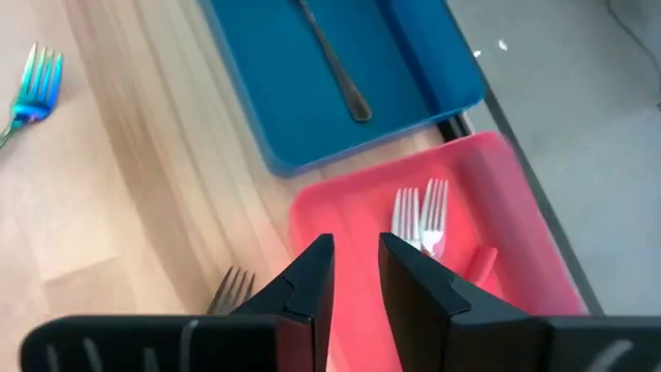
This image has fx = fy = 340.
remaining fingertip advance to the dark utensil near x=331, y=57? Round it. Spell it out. Twenty-four centimetres
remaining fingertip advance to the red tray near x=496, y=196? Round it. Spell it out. Seventeen centimetres
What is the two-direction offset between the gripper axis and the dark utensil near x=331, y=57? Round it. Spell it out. One centimetre left, then six centimetres up
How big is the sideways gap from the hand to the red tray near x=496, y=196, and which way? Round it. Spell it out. Thirteen centimetres right
